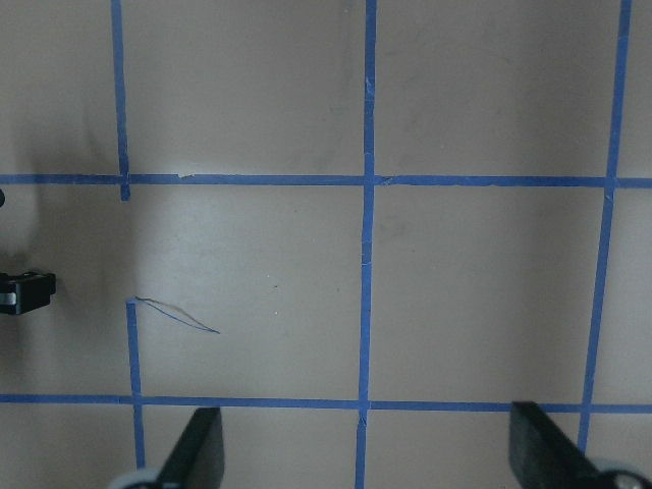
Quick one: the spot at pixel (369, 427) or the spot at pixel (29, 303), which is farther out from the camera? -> The spot at pixel (369, 427).
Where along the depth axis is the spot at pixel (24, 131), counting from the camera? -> About 47.2 cm.
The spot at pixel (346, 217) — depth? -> About 48.0 cm.
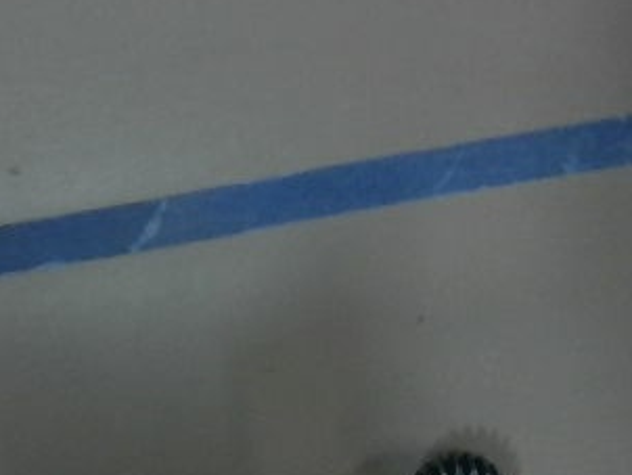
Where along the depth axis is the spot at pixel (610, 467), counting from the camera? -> About 20.6 cm.
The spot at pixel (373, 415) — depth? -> About 20.6 cm.
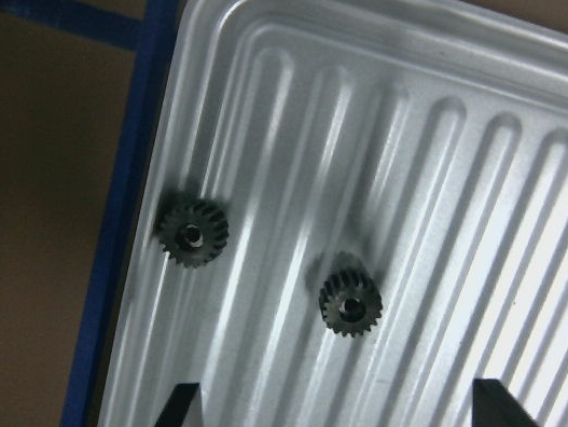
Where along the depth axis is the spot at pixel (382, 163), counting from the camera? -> About 17.0 cm.
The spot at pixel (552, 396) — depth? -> About 19.2 cm.
